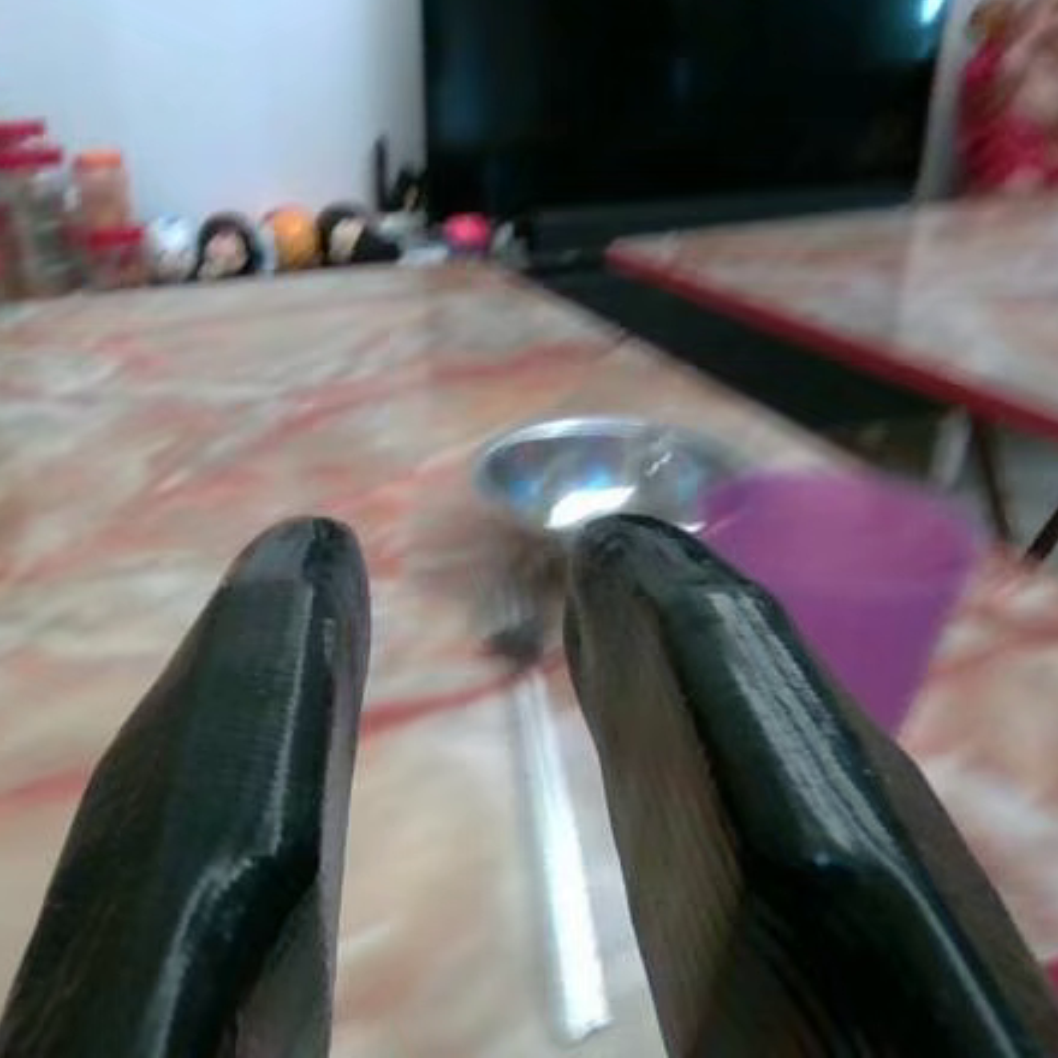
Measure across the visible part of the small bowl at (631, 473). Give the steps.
Real span ≈ 11.7 cm
Endpoints: (474, 482), (746, 467)
Apparent span = √((746 - 474)² + (482 - 467)²) = 272 px
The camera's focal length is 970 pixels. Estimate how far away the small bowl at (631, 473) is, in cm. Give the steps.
Depth = focal length × real span / apparent span = 970 × 11.7 / 272 = 41.7 cm
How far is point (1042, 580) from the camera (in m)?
0.393
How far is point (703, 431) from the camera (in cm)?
55.2
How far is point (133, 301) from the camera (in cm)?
93.1
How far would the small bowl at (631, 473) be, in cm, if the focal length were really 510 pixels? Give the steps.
Depth = focal length × real span / apparent span = 510 × 11.7 / 272 = 21.9 cm
